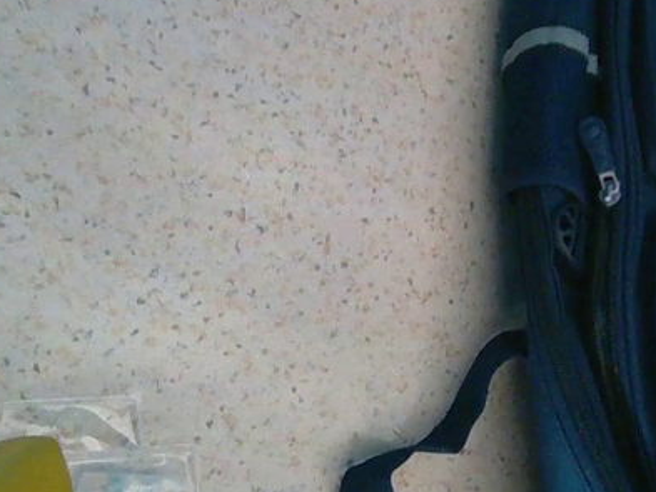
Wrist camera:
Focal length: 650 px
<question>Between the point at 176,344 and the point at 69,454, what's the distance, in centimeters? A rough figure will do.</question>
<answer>About 5 cm.</answer>
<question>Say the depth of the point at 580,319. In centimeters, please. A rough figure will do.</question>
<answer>About 28 cm.</answer>
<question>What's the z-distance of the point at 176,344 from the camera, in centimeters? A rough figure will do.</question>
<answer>About 25 cm.</answer>
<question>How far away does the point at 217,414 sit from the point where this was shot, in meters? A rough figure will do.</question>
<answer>About 0.25 m.</answer>
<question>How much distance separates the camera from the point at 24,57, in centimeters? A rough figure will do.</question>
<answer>About 24 cm.</answer>
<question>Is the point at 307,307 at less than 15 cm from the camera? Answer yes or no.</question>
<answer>No.</answer>
